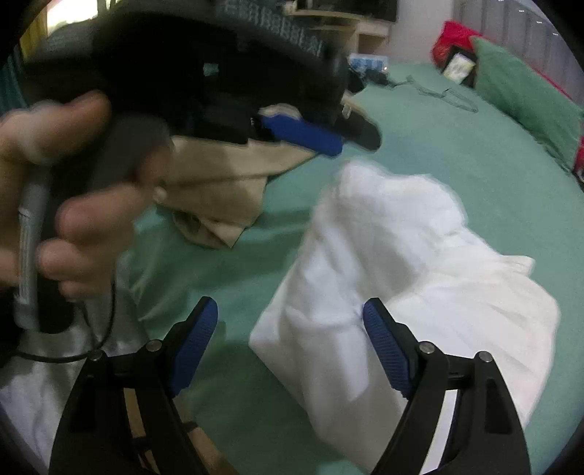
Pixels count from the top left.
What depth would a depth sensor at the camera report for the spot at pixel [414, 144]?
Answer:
roughly 11.8 inches
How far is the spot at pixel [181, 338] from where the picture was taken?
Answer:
roughly 3.0 inches
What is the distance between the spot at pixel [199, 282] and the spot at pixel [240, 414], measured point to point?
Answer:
roughly 4.6 inches
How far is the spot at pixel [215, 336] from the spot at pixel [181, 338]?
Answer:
roughly 3.6 inches
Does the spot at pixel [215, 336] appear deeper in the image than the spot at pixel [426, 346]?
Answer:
yep
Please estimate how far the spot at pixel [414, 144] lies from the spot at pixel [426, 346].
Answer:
roughly 13.1 inches
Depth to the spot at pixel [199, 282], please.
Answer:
roughly 7.4 inches
